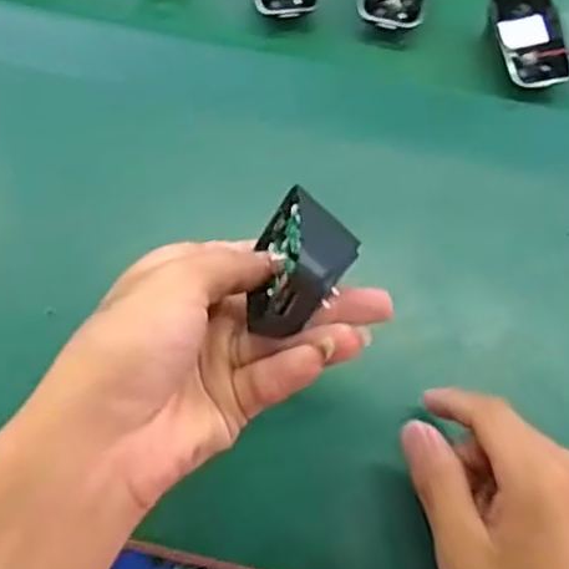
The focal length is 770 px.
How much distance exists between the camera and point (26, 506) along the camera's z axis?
0.263m

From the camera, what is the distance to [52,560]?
0.890 ft

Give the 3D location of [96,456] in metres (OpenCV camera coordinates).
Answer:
(-0.061, 0.054, 0.267)

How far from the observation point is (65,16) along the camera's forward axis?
1.756ft

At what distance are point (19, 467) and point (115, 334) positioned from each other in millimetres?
49

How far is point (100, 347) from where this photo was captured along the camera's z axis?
265mm

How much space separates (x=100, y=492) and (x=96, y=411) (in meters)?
0.028

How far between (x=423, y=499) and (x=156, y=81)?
13.04 inches

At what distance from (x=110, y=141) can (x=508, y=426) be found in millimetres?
333

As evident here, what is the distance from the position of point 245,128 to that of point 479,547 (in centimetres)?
32.2

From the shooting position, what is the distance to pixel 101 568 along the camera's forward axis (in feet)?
0.933

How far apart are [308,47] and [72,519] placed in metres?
0.364

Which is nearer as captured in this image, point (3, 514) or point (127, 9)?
point (3, 514)

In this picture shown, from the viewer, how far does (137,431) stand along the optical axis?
0.901ft

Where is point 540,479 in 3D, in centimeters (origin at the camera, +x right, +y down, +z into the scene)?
(10.4, 7.8, 32.7)

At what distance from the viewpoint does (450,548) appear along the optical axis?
1.128 feet

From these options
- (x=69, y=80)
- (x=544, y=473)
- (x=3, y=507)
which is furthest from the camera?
(x=69, y=80)

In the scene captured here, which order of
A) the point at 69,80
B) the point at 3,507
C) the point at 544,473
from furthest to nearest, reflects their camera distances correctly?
1. the point at 69,80
2. the point at 544,473
3. the point at 3,507

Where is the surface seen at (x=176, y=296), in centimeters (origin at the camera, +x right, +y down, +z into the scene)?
(-3.9, 0.3, 28.1)

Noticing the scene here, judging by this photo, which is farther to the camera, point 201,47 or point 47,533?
point 201,47

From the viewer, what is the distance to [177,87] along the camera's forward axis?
0.535 metres

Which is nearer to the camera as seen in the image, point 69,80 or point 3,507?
point 3,507

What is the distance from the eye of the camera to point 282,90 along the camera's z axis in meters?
0.539
